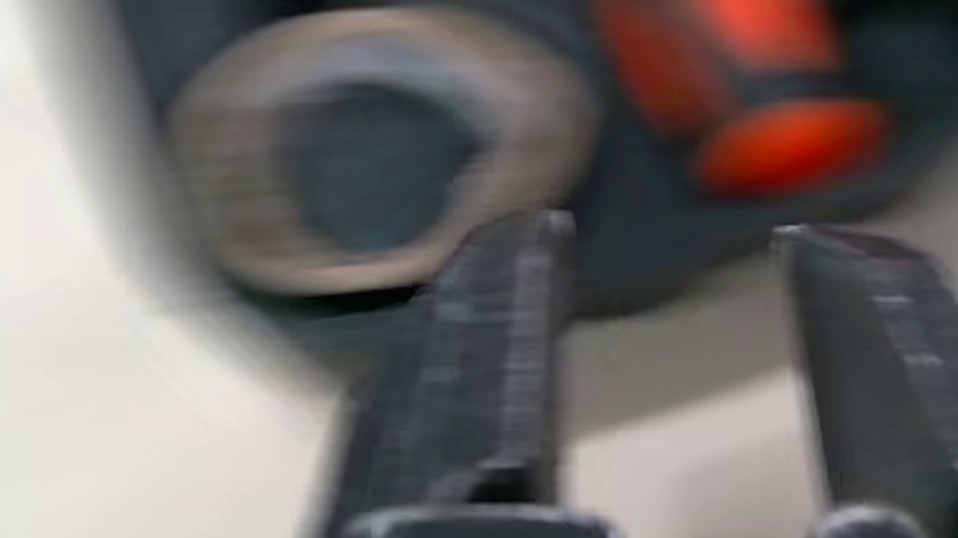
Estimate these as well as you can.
Q1. Find the distance between the tape roll and the camera.
(A) 0.320 meters
(B) 0.157 meters
(C) 0.077 meters
(D) 0.038 meters
A1. (B)

Q2. The tape roll: how wide?
(A) 0.033 meters
(B) 0.239 meters
(C) 0.123 meters
(D) 0.063 meters
A2. (D)

